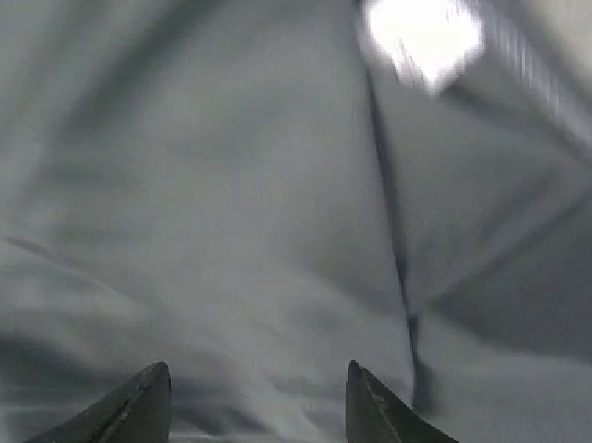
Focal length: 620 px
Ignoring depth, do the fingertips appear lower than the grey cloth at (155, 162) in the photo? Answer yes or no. Yes.
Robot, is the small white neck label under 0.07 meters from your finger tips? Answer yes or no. No
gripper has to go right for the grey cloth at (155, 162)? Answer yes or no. No
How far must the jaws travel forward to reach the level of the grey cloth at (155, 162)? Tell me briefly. The grey cloth at (155, 162) is 0.074 meters ahead.
